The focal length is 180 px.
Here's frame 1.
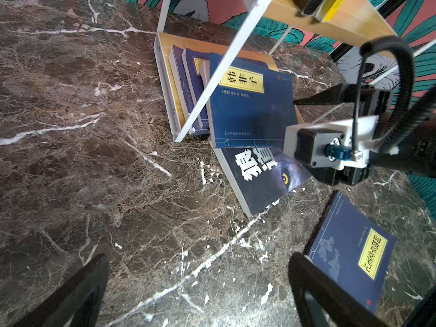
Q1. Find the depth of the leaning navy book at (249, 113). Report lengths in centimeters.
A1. 30.2

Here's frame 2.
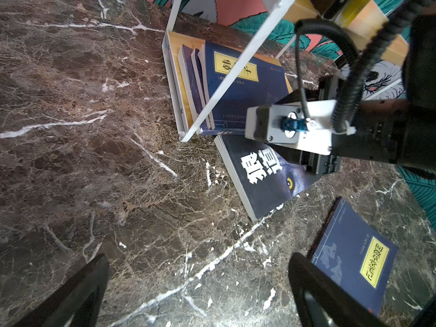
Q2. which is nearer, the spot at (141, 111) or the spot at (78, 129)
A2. spot at (78, 129)

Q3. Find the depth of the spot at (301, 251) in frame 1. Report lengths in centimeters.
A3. 33.5

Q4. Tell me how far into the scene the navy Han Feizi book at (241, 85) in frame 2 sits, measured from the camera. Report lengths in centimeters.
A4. 30.4

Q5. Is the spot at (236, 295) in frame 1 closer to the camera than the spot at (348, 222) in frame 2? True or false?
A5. true

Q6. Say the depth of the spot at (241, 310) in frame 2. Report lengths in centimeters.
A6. 24.7

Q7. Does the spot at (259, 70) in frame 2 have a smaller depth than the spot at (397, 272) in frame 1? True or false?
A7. true

